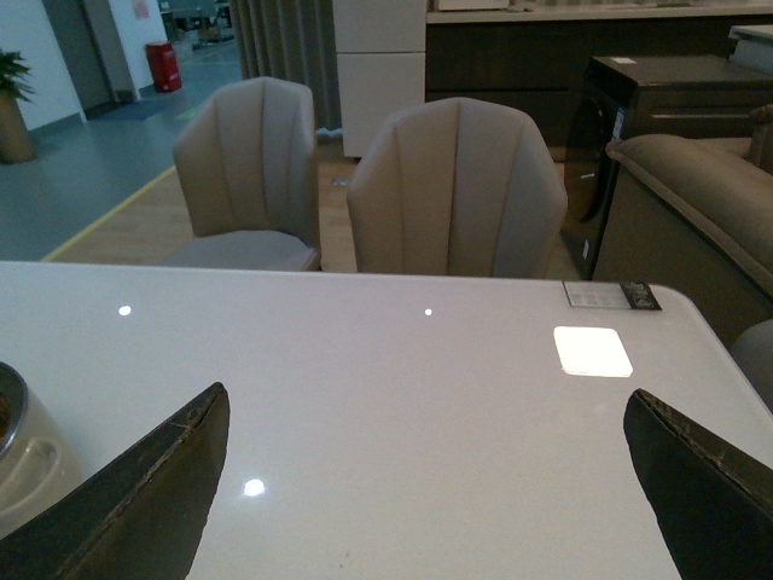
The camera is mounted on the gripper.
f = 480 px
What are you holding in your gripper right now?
You aren't holding anything; there is nothing between the gripper's fingers.
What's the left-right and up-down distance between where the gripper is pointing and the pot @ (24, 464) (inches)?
left: 11.0, then down: 8.6
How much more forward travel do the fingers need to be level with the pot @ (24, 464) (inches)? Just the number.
6.7
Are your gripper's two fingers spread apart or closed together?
They are spread wide apart.
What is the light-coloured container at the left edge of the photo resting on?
The white tabletop.
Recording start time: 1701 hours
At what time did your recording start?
1701 hours
